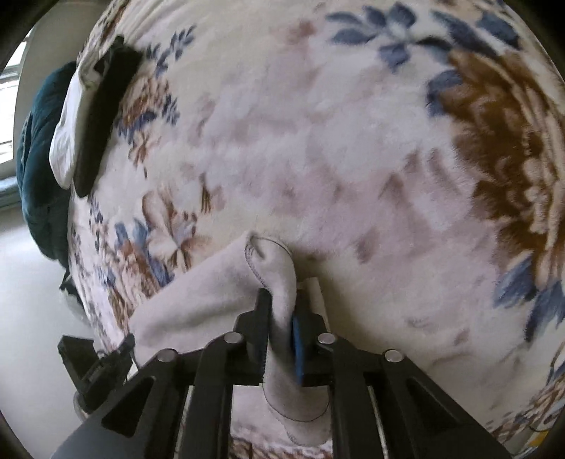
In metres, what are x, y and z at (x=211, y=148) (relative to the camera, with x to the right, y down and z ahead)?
(-0.056, -0.075, 0.156)

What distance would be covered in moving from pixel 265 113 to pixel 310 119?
3.4 centimetres

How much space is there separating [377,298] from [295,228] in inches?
2.80

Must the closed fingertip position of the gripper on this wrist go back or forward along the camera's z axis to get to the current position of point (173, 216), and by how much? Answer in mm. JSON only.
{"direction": "forward", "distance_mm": 66}

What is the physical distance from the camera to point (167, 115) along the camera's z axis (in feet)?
0.57

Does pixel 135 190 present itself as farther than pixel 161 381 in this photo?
Yes

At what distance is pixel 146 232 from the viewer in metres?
0.23

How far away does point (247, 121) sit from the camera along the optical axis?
13.9 centimetres

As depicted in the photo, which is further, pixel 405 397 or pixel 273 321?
pixel 273 321

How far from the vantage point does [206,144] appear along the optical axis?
0.16 m

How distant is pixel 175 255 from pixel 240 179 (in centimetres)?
11.5

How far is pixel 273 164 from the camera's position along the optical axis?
0.452 feet

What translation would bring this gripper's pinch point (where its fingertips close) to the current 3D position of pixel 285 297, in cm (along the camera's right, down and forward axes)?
(0.1, -0.8, -2.3)

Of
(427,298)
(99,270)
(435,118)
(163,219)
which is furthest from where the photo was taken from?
(99,270)

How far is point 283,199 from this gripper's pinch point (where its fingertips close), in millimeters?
65

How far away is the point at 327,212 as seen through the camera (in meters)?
0.13

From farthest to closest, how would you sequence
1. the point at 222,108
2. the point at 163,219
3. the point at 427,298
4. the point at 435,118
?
the point at 163,219 > the point at 222,108 > the point at 427,298 > the point at 435,118

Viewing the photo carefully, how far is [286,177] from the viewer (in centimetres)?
13.6

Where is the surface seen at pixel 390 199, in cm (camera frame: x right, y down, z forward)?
(6.4, -2.4, 11.1)

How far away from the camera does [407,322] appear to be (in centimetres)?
11.7

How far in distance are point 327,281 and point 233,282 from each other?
6.0 centimetres

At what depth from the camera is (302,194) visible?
0.440ft

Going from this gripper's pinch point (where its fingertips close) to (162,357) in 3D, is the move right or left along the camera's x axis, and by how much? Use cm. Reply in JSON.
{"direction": "left", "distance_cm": 4.5}

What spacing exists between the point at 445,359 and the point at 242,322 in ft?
0.48

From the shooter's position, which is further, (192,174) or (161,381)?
(192,174)

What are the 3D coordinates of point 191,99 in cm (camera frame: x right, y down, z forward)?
(-8.3, -13.2, 15.6)
